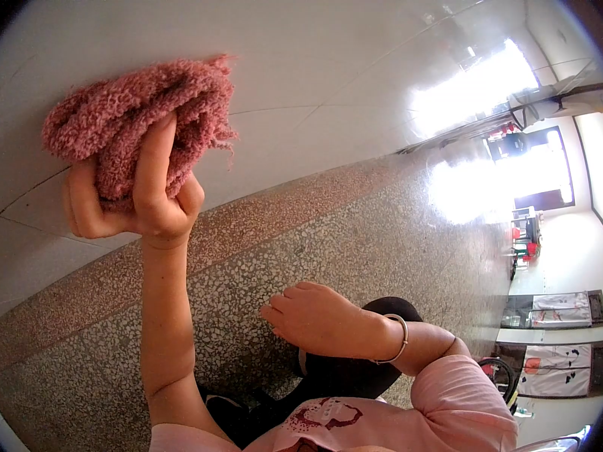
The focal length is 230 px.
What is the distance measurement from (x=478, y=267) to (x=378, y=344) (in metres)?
2.266

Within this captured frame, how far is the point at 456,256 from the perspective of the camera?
54.55 inches

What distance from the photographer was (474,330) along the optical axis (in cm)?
163.9

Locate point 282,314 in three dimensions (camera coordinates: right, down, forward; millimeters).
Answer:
(-21, 104, 260)

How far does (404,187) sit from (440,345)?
0.968 m

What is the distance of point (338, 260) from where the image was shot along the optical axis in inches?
30.78

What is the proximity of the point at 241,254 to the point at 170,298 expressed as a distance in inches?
15.98

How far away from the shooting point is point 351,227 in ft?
2.742

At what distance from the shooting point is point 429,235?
3.850 ft

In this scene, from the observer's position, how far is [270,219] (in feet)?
2.161

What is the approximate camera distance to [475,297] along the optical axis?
163.1cm

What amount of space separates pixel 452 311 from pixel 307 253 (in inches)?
50.09

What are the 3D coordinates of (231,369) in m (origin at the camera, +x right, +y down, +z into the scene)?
(-0.190, 0.396, 0.531)

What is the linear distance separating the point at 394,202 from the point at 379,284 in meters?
0.381

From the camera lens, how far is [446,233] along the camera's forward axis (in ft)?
4.299

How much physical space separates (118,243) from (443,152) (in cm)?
212.0

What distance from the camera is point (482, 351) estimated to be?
1918 millimetres

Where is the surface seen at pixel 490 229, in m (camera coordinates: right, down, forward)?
(2.419, 0.000, 2.235)
